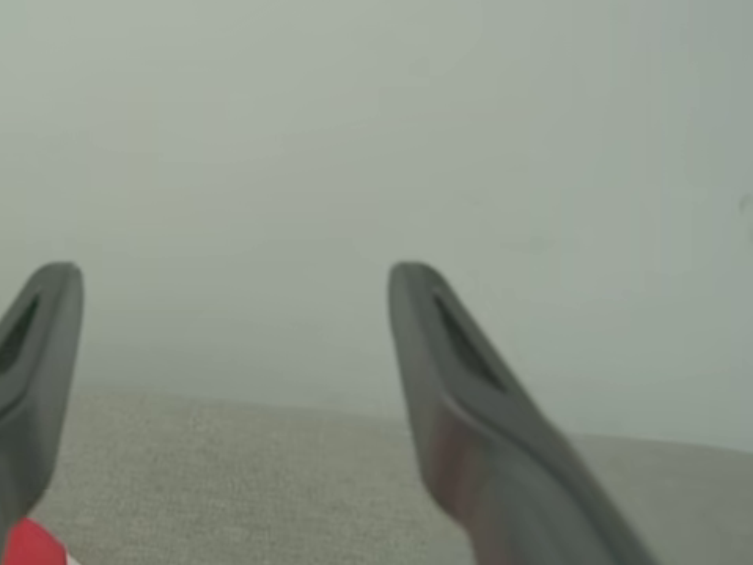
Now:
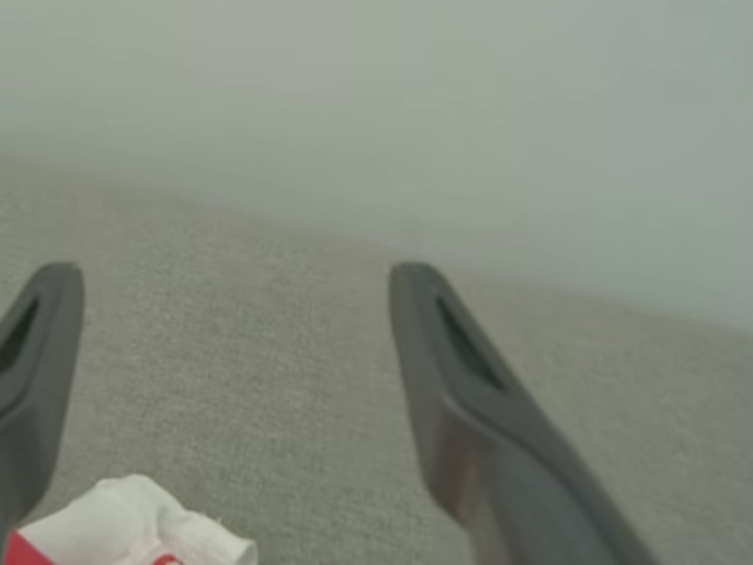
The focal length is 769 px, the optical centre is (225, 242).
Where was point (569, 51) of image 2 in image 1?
[429, 226]
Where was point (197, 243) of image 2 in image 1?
[136, 422]
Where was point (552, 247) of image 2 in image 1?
hidden
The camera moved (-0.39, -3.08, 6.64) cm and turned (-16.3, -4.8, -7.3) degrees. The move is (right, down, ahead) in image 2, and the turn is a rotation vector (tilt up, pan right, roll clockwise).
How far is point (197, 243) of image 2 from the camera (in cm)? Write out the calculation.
Same point in image 1: (136, 422)
Lens distortion: small
Corrected for the turn = (136, 422) rotated by (16.3, 4.8, 7.3) degrees = (195, 192)
Shift in y = 192 - 243 = -51 px
Pixels from centre = 192 - 242 = -50 px
Depth = (focal length * move down - pixels from centre * move ahead) / shift = (769 * (-3.08) - (-50) * 6.64) / (-51) = (-2368.52 - (-332)) / (-51) = -2036.52 / (-51) = 39.9 cm
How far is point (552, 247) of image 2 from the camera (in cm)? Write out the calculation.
Same point in image 1: hidden, so can't triangulate
Depth ~ 57.6 cm
